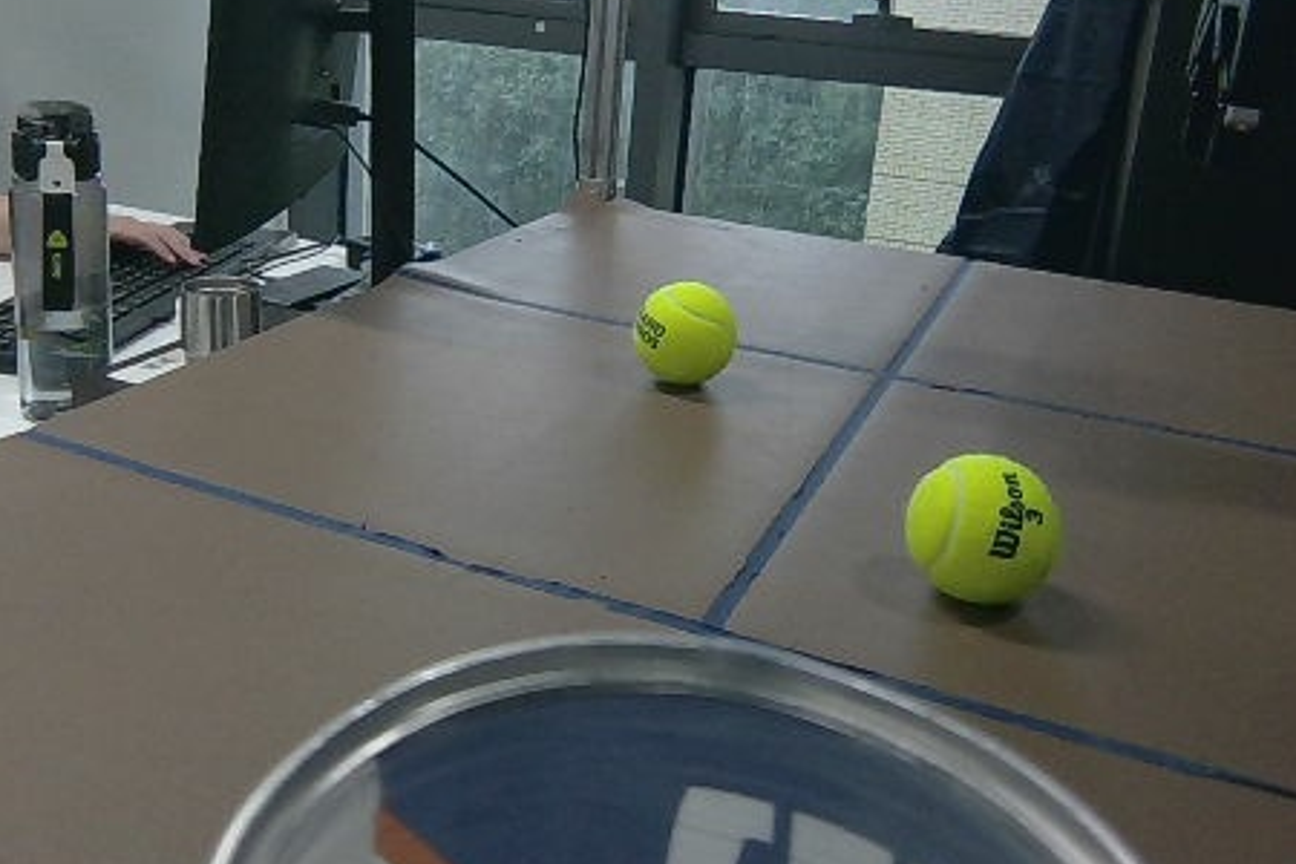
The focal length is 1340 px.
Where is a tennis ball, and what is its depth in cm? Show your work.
Position in the image: (983, 525)
Endpoints: (905, 529), (1061, 529)
Size in the image = 1061 - 905 = 156 px
Physical size: about 6.7 cm
Depth = focal length * physical size / size in the image = 1340 * 6.7 / 156 = 57.6 cm
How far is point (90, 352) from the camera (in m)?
1.016
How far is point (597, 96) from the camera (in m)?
1.375
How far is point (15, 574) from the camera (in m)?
0.592
